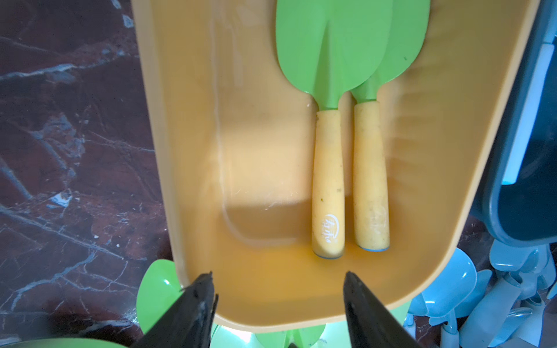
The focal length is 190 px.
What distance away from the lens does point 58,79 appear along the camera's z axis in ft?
0.384

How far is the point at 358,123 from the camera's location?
14.3 cm

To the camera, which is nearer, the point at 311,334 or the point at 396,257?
the point at 396,257

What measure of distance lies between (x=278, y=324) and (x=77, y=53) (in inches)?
7.54

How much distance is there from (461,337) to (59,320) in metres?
0.446

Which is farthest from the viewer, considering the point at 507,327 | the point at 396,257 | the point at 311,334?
the point at 507,327

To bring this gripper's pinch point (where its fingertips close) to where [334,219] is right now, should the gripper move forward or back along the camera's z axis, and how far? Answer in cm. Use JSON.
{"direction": "forward", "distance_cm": 4.2}

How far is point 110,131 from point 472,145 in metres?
0.220

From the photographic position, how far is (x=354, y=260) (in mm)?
148

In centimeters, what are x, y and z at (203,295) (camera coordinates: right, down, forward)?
(-3.2, 4.9, 8.4)

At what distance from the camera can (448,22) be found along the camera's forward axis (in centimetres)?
11.6

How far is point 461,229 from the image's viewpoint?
0.117m

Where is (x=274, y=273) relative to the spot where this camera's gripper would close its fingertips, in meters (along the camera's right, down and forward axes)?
(-0.002, 0.019, 0.049)

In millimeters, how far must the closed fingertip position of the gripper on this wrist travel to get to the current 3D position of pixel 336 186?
71

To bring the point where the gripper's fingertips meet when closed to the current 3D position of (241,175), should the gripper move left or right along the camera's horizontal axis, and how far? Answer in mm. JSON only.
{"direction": "left", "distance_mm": 28}

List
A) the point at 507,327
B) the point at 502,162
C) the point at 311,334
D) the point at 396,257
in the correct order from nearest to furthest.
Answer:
the point at 502,162
the point at 396,257
the point at 311,334
the point at 507,327

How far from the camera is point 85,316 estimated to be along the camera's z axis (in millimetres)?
165

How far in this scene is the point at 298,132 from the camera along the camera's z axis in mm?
149

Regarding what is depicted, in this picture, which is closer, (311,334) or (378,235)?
(378,235)

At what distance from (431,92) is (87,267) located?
0.278 m

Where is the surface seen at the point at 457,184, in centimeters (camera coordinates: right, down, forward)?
(10.6, 0.7, 11.5)

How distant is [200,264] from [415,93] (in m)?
0.177

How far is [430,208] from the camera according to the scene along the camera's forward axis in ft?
0.429

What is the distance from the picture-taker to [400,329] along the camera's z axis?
0.062 meters

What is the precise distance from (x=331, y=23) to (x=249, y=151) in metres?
0.093

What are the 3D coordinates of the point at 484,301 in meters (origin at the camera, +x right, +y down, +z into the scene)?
(0.260, 0.151, 0.245)

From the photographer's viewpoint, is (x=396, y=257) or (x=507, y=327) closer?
(x=396, y=257)
